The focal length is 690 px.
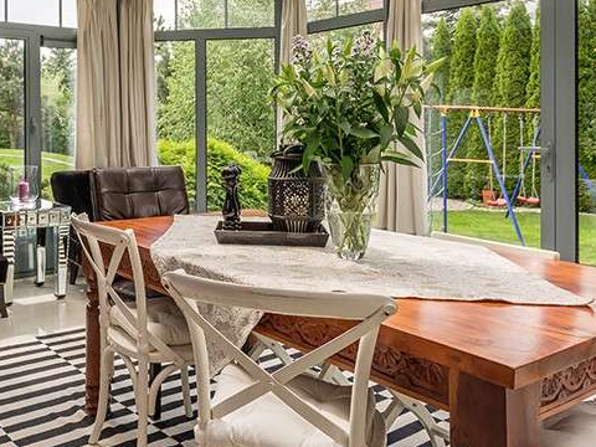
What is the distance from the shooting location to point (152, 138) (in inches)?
241

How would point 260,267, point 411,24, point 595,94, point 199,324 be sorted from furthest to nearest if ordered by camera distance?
point 411,24 → point 595,94 → point 260,267 → point 199,324

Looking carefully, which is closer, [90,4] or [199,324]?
[199,324]

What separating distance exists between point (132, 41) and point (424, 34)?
2.66 metres

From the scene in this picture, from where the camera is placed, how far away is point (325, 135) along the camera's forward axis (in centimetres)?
209

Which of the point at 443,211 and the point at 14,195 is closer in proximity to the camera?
the point at 443,211

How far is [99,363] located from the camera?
2900 mm

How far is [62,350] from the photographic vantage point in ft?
12.9

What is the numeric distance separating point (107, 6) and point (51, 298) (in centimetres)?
255

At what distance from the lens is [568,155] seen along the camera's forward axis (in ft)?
13.0

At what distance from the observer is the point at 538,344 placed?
141 cm

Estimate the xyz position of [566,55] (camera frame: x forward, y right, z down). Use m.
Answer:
(3.91, 1.52, -0.95)

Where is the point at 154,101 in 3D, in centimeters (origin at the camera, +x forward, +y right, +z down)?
(614, -127, -109)

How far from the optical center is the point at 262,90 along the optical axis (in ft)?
20.2

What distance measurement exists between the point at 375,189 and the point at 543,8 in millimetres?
2461

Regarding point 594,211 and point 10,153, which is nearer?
point 594,211

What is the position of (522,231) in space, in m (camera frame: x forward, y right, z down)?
(4.29, 1.38, 0.05)

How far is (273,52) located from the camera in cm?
602

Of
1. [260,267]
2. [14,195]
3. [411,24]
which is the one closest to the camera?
[260,267]

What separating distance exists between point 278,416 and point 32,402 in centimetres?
190

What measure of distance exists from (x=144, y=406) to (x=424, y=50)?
3.34m

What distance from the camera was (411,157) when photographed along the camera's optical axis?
15.3ft

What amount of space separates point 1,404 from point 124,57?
3.65 meters
